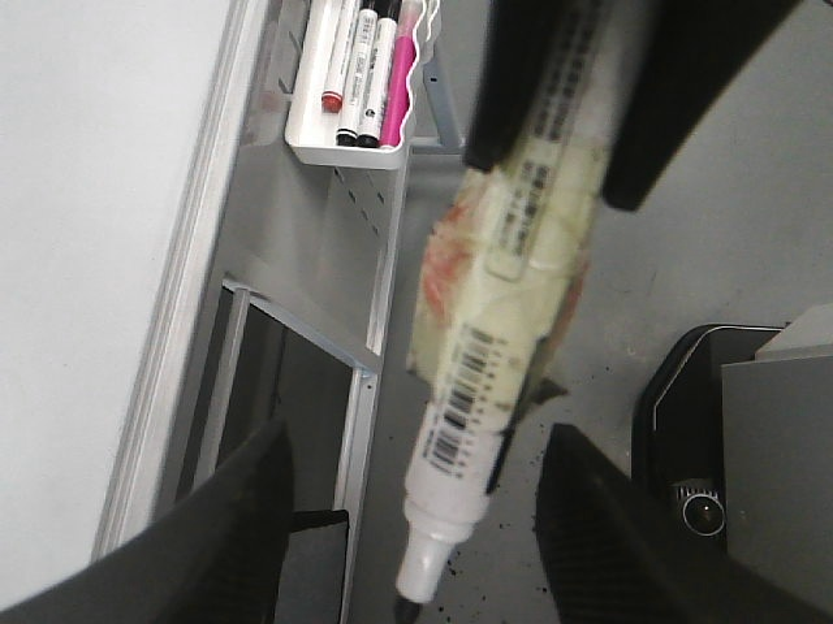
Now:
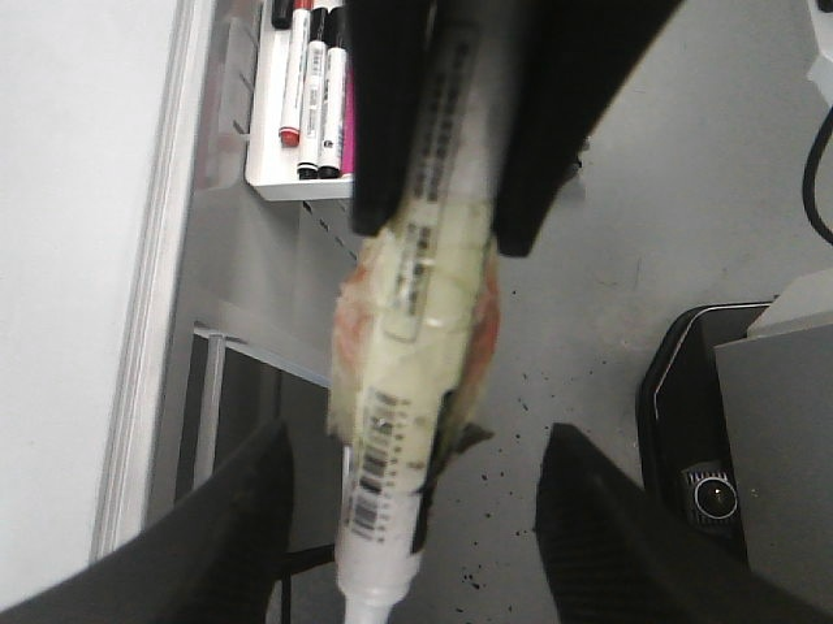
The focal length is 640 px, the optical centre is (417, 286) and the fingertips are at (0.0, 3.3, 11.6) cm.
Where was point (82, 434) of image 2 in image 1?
[114, 364]
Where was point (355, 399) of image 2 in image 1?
[444, 336]
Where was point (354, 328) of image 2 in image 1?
[448, 266]
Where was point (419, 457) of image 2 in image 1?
[507, 398]
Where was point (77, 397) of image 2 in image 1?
[113, 326]
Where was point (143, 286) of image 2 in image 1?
[186, 227]
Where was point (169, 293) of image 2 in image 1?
[211, 236]
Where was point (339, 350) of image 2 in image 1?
[426, 288]
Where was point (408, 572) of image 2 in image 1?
[479, 512]
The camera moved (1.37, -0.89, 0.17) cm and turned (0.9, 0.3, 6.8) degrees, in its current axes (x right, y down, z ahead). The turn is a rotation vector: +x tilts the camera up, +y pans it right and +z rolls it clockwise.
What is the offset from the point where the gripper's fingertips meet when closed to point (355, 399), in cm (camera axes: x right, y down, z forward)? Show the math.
In image 1: (444, 336)
Lens distortion: small
Without the rotation = (444, 336) rotated by (-0.9, -0.3, -6.8) degrees = (447, 343)
Disparity in x = 447 - 355 = 92 px
Pixels from centre = 447 - 417 = 30 px
Depth = (focal length * move right - pixels from centre * move ahead) / disparity = (640 * 1.37 - 30 * 0.17) / 92 = (876.8 - 5.1) / 92 = 871.7 / 92 = 9.5 cm
Right of the camera = (x - centre x) * depth / focal length = (355 - 417) * 9.5 / 640 = -0.9 cm
Down from the camera = (y - centre y) * depth / focal length = (399 - 286) * 9.5 / 640 = 1.7 cm
From the fingertips = (right, down, depth) - fingertips = (-0.9, 1.7, 9.5) - (0.0, 3.3, 11.6) = (-0.9, -1.6, -2.1) cm
Is that point where the fingertips would close? no
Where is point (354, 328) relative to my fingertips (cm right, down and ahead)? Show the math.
In image 1: (448, 266)
Lens distortion: small
Without the rotation = (448, 266) rotated by (-0.9, -0.3, -6.8) degrees = (443, 273)
Disparity in x = 443 - 354 = 89 px
Pixels from centre = 443 - 417 = 26 px
Depth = (focal length * move right - pixels from centre * move ahead) / disparity = (640 * 1.37 - 26 * 0.17) / 89 = (876.8 - 4.42) / 89 = 872.38 / 89 = 9.8 cm
Right of the camera = (x - centre x) * depth / focal length = (354 - 417) * 9.8 / 640 = -1.0 cm
Down from the camera = (y - centre y) * depth / focal length = (328 - 286) * 9.8 / 640 = 0.6 cm
From the fingertips = (right, down, depth) - fingertips = (-1.0, 0.6, 9.8) - (0.0, 3.3, 11.6) = (-1.0, -2.7, -1.8) cm
Is that point where the fingertips would close? no
